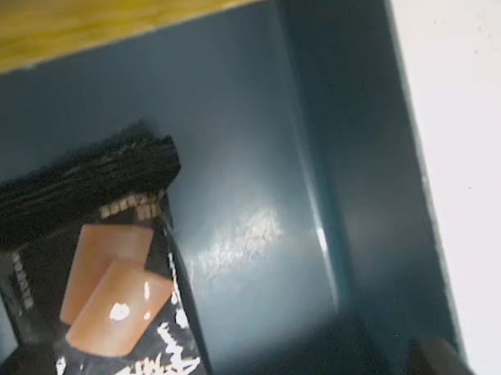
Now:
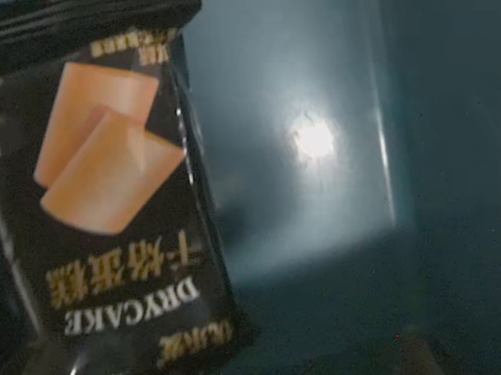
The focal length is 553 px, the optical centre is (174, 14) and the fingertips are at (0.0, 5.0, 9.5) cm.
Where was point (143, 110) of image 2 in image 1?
[142, 254]
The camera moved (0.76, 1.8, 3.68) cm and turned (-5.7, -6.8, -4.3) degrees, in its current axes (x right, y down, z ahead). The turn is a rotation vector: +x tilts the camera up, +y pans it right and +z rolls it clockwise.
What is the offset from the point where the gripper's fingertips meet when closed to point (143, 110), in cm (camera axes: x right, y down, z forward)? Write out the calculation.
Match in image 1: (142, 254)
Lens distortion: small, but non-square pixels can throw off triangulation
Depth by eye ≈ 13.6 cm
Right of the camera ≈ -0.8 cm
Down from the camera ≈ 2.2 cm
From the fingertips = (right, down, depth) − fingertips = (-0.8, 2.2, 13.6) − (0.0, 5.0, 9.5) = (-0.8, -2.8, 4.1) cm
Between the fingers? no
